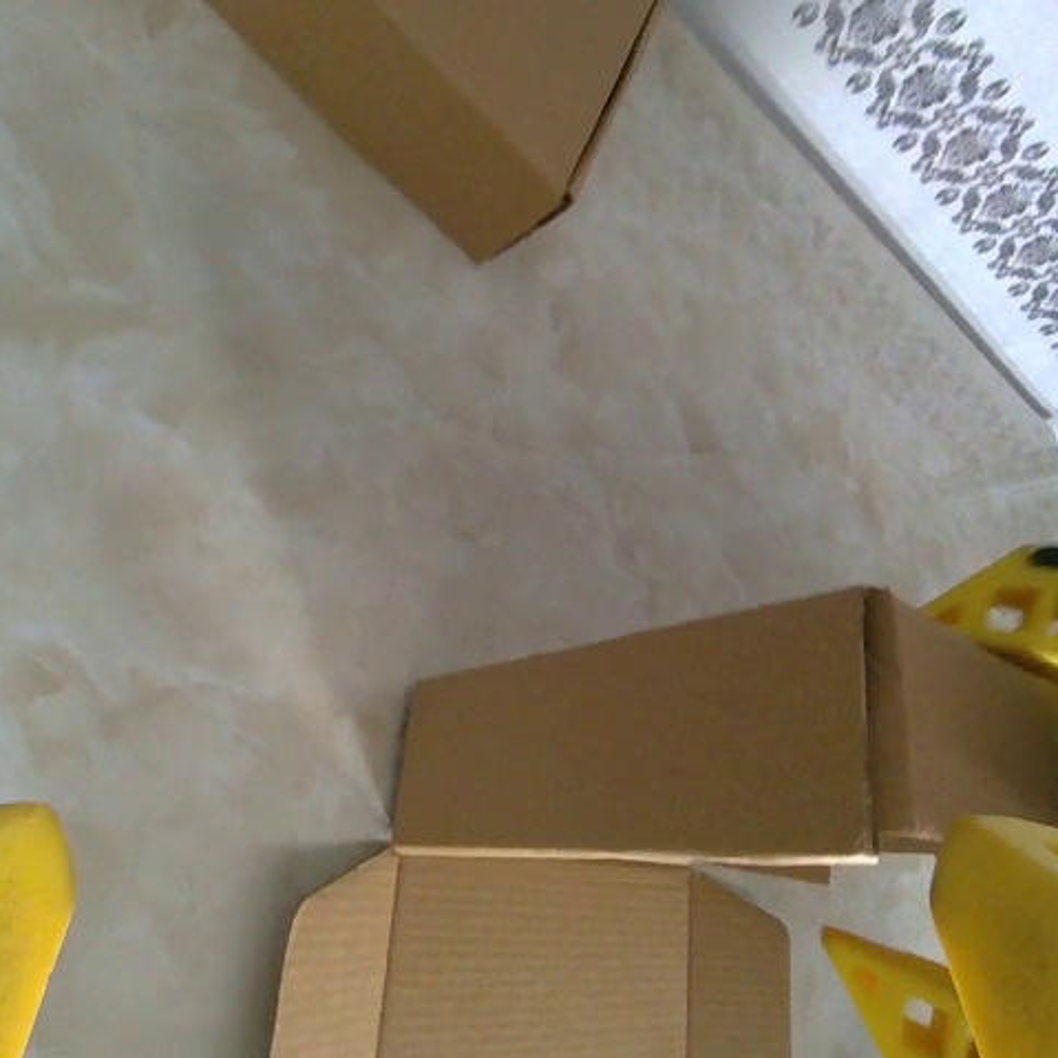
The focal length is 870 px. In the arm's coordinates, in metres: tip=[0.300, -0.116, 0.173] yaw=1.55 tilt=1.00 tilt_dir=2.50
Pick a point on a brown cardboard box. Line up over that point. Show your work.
Brown cardboard box: pixel (478, 104)
Spot straight below the gripper: (50, 824)
Gap right in the picture ≈ 0.081 m
Gap up in the picture ≈ 0.227 m
Picture right, in the arm's axes = (cos(yaw), sin(yaw)) = (cos(1.55), sin(1.55)) = (0.021, 1.000)
Picture up, in the arm's axes = (-sin(yaw), cos(yaw)) = (-1.000, 0.021)
Move = gap right × picture right + gap up × picture up = 0.081 × (0.021, 1.000) + 0.227 × (-1.000, 0.021) = (-0.225, 0.086) m
New position = tip + move = (0.300, -0.116) + (-0.225, 0.086) = (0.075, -0.030) m
Length of the move = √((-0.225)² + 0.086²) = 0.241 m
Lined up to begin with (within 0.02 m)? 0.241 ≥ 0.02, so no
